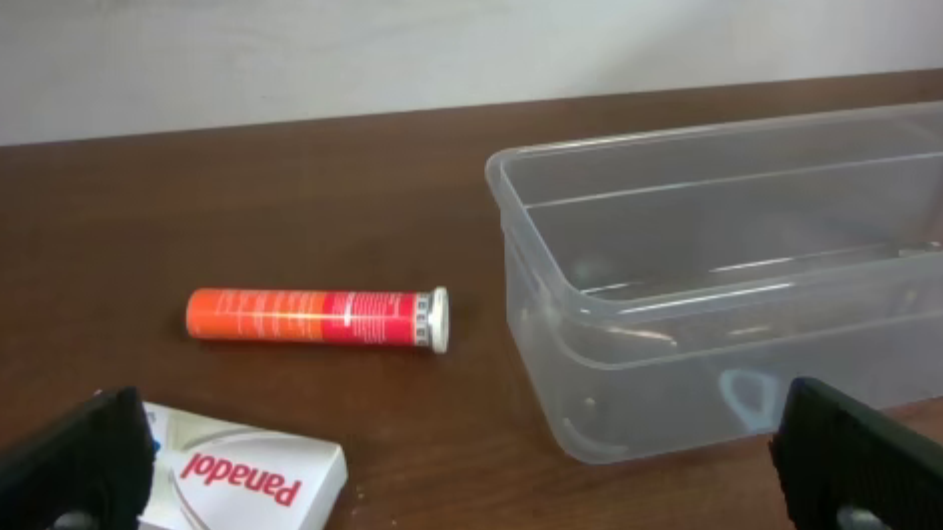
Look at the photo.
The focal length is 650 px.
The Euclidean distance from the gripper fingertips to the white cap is 0.242 m.
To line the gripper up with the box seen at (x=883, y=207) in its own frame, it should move 0.263 m right and 0.119 m down.
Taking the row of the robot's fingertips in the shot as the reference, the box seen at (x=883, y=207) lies above it.
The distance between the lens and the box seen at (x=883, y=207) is 0.411 m.
